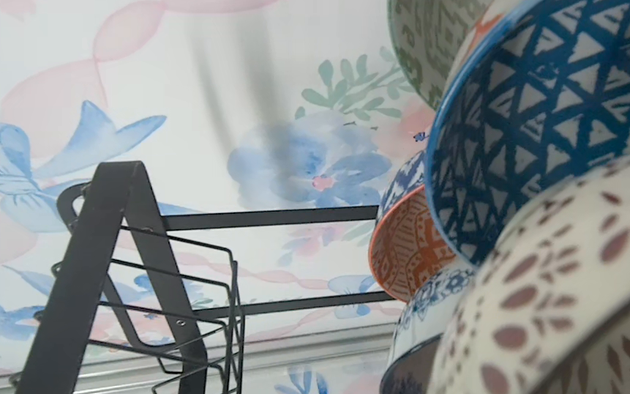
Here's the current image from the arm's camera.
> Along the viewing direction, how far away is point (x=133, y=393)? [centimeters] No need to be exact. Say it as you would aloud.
Seventy-seven centimetres
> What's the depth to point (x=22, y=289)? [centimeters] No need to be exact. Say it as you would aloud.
Fifty-nine centimetres
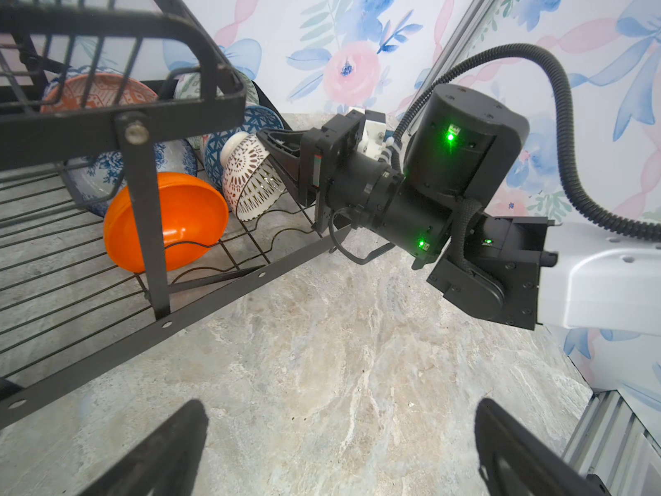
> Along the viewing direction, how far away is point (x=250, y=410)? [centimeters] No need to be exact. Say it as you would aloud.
Twenty-nine centimetres
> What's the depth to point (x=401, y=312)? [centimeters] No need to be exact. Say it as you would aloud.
Forty-two centimetres
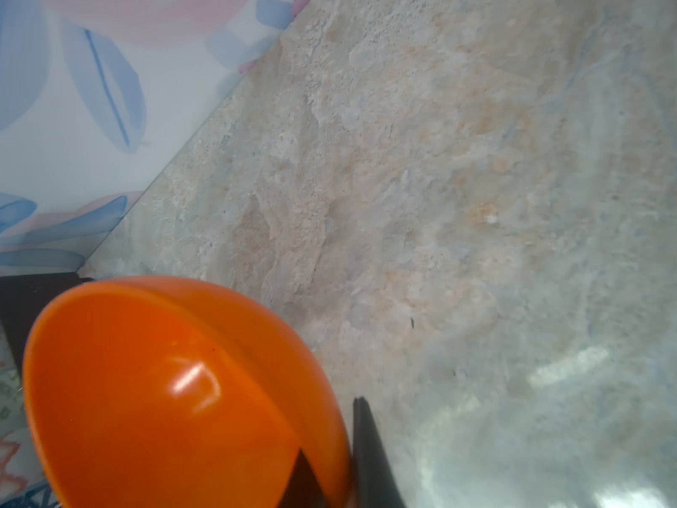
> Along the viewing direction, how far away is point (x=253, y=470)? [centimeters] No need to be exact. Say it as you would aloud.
Eleven centimetres
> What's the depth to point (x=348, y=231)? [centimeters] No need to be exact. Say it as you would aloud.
Sixteen centimetres
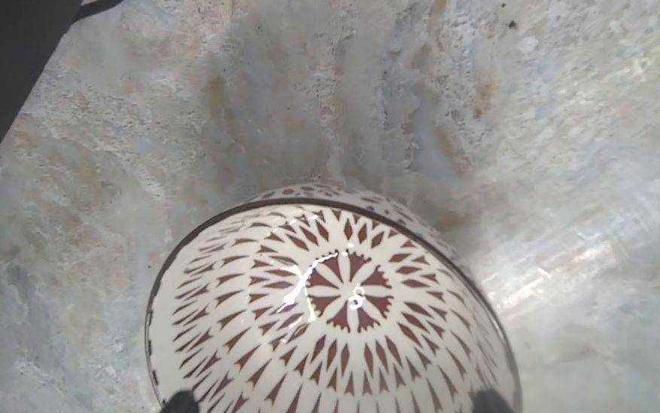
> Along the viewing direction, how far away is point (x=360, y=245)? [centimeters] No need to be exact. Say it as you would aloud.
Nineteen centimetres
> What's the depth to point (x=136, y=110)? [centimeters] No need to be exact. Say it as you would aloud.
Twenty-one centimetres
